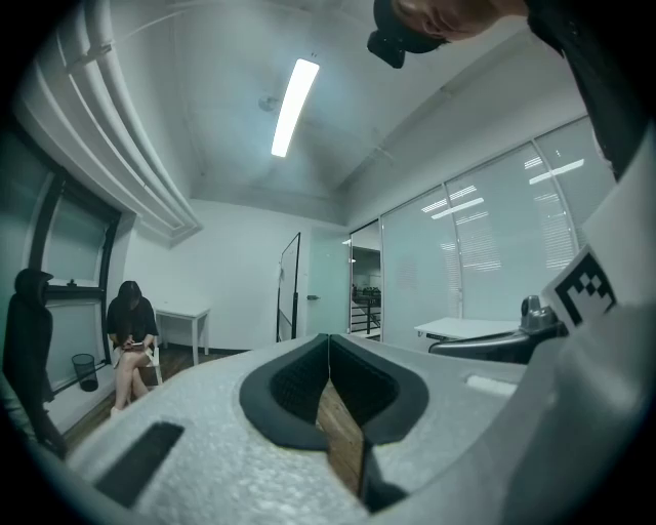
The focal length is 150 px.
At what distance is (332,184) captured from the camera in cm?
330.2

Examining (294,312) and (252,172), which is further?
(252,172)

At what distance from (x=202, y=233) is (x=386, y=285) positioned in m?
3.09

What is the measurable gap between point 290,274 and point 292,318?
0.50 m

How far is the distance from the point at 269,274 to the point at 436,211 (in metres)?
2.63

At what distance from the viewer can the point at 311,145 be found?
2.24 meters

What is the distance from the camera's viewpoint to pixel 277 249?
264.8cm

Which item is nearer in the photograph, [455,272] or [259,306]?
[455,272]

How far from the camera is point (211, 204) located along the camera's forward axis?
2262mm

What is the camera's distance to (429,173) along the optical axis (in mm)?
1724

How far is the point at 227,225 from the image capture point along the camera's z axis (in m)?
2.34

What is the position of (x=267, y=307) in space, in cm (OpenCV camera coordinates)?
(-102.4, 78.4, 243.8)

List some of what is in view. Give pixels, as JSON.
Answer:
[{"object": "strip light", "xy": [293, 106]}]

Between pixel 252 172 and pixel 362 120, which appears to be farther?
pixel 252 172

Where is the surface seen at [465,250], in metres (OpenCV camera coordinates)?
(1.434, -0.101, 1.300)

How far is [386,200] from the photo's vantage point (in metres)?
2.43

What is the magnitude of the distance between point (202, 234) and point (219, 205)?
0.59 metres

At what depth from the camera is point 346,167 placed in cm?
278.1
